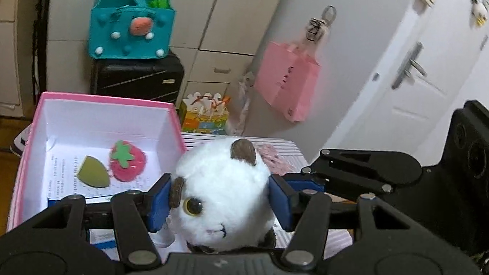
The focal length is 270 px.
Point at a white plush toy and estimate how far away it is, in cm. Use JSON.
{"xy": [223, 197], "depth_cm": 13.4}
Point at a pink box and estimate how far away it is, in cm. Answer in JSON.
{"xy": [101, 108], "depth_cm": 37.6}
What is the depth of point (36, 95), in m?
1.172
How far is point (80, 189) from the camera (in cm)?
35.2
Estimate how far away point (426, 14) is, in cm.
70.1
